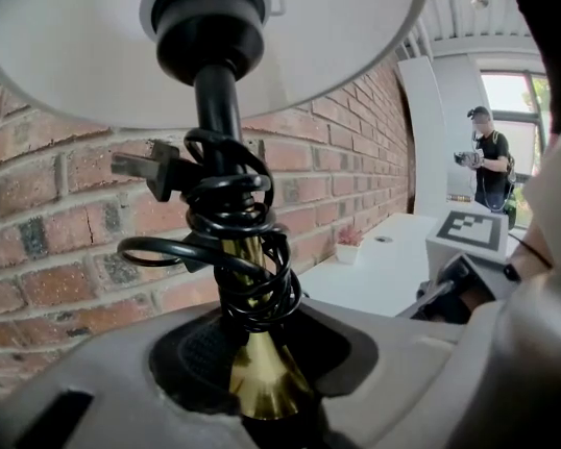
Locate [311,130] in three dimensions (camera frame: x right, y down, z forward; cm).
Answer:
(6.2, -18.0, 27.7)

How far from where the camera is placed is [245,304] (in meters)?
0.09

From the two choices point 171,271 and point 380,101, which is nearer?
point 171,271

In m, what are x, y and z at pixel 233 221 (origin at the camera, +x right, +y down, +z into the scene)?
(-0.021, -0.001, 0.069)

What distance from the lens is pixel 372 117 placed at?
0.49 meters

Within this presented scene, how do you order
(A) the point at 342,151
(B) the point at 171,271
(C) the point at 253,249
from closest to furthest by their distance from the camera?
(C) the point at 253,249 → (B) the point at 171,271 → (A) the point at 342,151

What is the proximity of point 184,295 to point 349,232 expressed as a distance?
32.7 centimetres

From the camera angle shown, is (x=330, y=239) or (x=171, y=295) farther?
(x=330, y=239)

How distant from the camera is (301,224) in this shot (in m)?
0.30

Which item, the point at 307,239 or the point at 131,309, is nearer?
the point at 131,309

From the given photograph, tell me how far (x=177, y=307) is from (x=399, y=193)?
118.1 cm

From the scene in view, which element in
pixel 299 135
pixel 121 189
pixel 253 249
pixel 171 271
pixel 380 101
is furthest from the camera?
pixel 380 101

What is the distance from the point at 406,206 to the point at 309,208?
128.7 centimetres

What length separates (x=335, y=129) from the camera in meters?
0.33

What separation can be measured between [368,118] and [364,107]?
4.1cm

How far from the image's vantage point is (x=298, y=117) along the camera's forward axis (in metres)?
0.25

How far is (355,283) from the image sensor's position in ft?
0.90

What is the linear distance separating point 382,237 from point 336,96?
43.3cm

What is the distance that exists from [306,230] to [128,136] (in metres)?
0.30

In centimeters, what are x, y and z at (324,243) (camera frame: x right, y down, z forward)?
(10.2, 4.3, 35.8)

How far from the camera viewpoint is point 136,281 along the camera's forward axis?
0.13 metres

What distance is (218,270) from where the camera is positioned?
83 millimetres

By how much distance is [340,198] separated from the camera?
37.6cm
